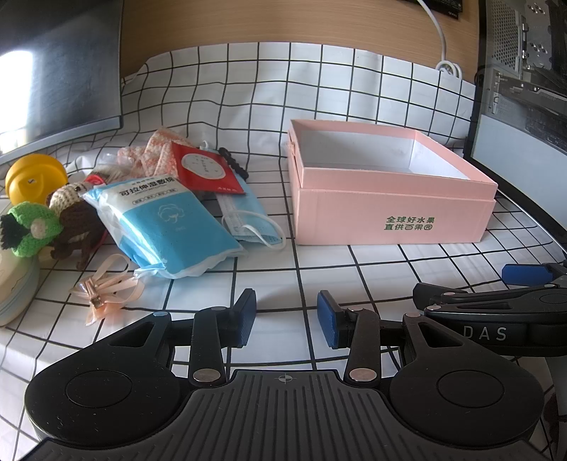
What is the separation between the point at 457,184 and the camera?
0.633ft

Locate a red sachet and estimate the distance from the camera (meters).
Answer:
(204,170), 0.251 meters

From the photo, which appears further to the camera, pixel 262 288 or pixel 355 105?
pixel 355 105

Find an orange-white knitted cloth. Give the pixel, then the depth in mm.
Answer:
[152,153], 271 mm

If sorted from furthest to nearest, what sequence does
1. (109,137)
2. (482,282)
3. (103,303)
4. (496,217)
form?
1. (109,137)
2. (496,217)
3. (482,282)
4. (103,303)

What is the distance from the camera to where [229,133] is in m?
0.35

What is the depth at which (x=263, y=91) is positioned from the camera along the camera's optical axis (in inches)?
13.45

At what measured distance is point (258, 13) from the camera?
0.974ft

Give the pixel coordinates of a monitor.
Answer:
(60, 67)

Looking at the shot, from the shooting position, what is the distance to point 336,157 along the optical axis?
1.169 feet

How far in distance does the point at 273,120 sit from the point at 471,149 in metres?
0.32

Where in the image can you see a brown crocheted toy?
(76, 220)

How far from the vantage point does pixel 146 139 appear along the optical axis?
1.099 ft

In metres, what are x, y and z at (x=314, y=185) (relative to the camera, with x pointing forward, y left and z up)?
(0.196, -0.021, 0.036)

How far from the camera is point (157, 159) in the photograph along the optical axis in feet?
0.87

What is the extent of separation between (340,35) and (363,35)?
0.04 meters

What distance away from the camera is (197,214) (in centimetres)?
18.6

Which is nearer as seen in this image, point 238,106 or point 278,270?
point 278,270

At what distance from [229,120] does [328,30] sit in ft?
0.69

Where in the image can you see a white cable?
(443,53)

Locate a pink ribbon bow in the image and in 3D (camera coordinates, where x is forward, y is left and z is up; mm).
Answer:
(106, 287), at (152, 124, -37)

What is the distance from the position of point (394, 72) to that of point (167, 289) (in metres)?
0.39

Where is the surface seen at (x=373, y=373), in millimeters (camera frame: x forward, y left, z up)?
(62, -23, -37)
